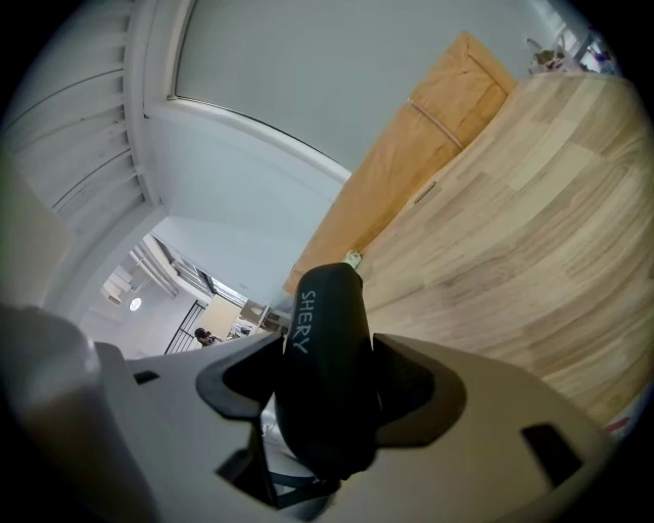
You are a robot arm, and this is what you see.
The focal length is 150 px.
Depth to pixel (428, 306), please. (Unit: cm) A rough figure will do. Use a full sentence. The distance between the camera and pixel (428, 306) comes out to 29 cm.
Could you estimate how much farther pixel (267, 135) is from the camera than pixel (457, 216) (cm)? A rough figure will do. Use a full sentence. The depth gap between pixel (457, 216) and the farther pixel (267, 135) is 32 cm.
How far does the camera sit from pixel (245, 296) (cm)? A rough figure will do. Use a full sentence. In this image, the depth of pixel (245, 296) is roughly 217 cm.
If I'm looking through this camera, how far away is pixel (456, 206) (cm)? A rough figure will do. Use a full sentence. Seen from the camera, pixel (456, 206) lies at a depth of 34 cm.
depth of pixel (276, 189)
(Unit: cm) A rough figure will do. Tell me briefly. From the lens, pixel (276, 189) is about 80 cm away.
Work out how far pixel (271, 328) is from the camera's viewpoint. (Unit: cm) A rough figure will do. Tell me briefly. The camera is separated from pixel (271, 328) by 197 cm.
